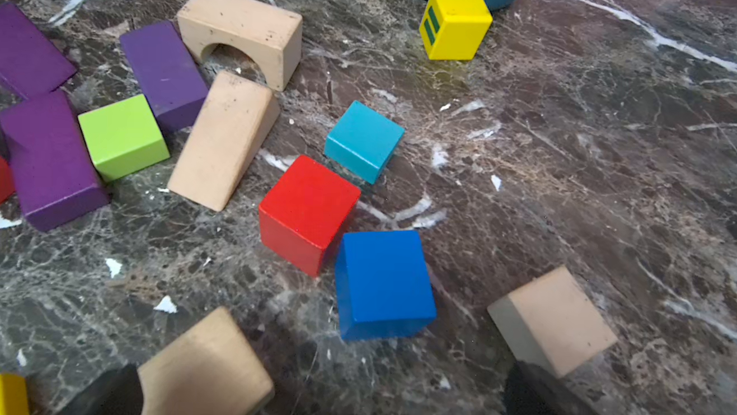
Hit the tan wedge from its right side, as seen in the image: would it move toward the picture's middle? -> No.
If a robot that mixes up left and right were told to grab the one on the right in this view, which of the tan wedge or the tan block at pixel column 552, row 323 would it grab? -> The tan wedge.
